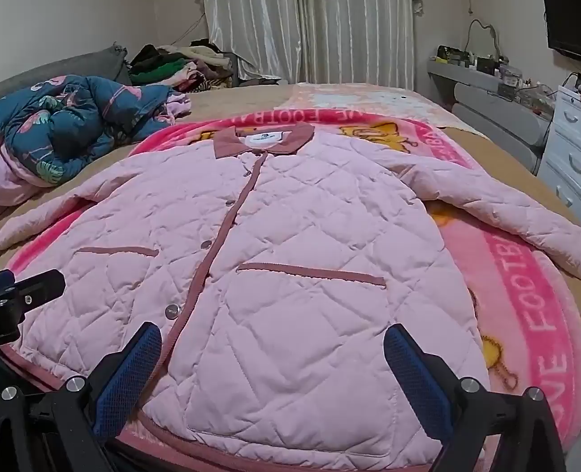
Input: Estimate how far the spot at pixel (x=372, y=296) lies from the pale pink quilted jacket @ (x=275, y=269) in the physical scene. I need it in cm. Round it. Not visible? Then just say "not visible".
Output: 9 centimeters
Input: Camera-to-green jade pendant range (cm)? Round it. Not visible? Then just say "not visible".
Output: not visible
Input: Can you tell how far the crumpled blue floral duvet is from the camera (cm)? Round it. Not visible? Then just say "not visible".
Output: 65 centimeters
